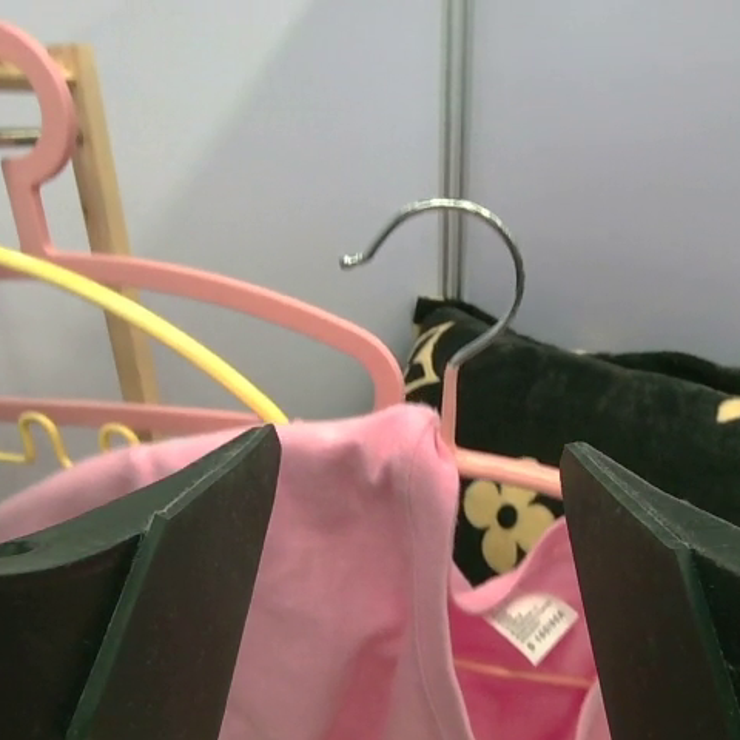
What's the camera depth reading for the small white label (inches)?
9.5

Can I get the width of the small white label (inches)?
0.9

How far from the camera would you say the pink t-shirt is (inches)?
9.0

